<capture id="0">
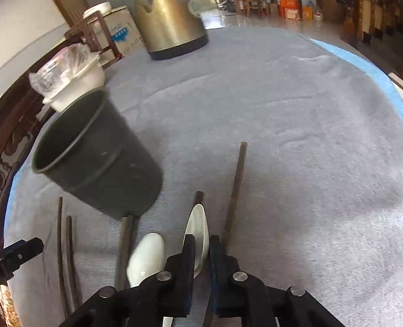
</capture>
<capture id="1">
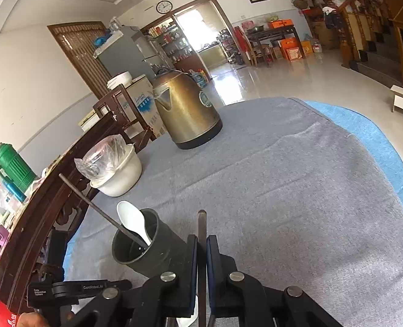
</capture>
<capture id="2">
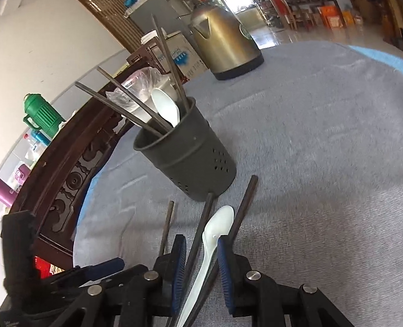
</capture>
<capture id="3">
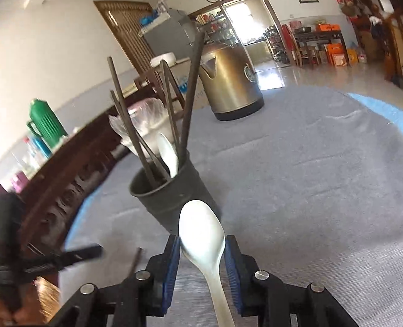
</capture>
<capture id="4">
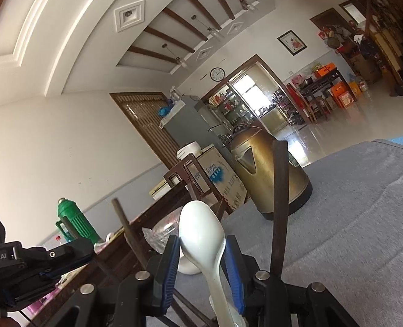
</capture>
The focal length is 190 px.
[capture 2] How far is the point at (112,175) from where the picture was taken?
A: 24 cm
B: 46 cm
B
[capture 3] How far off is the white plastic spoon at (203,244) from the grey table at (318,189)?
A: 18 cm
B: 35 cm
A
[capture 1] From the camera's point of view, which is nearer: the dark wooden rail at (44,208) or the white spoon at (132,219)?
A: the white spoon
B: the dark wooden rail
A
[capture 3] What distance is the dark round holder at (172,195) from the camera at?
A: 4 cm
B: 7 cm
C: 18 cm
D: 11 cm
C
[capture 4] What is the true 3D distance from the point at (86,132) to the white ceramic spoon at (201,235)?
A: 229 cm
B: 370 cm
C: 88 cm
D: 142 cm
A
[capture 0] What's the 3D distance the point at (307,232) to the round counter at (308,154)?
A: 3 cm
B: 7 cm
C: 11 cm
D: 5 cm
B
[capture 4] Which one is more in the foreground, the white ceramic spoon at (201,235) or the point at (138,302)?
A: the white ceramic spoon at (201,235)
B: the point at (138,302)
B
